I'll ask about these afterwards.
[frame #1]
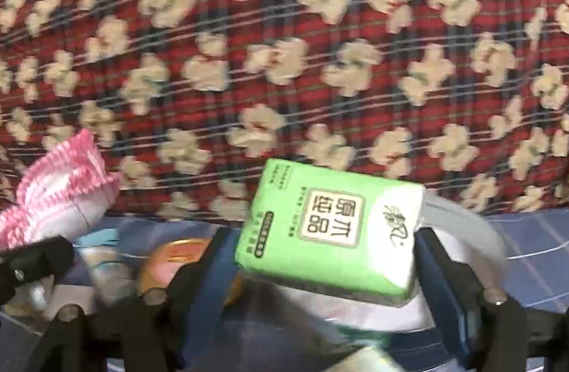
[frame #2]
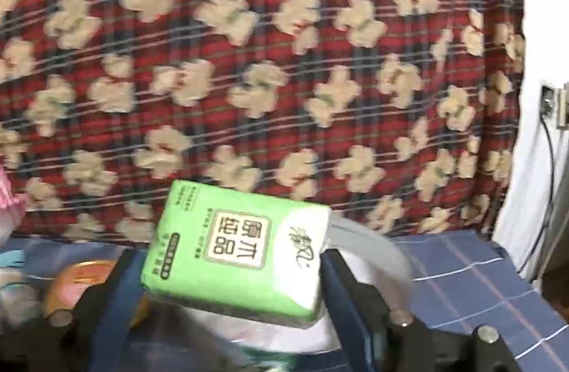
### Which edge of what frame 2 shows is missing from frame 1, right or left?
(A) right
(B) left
A

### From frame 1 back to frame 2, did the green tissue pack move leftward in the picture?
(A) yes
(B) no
A

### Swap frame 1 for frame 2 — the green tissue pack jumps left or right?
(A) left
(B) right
A

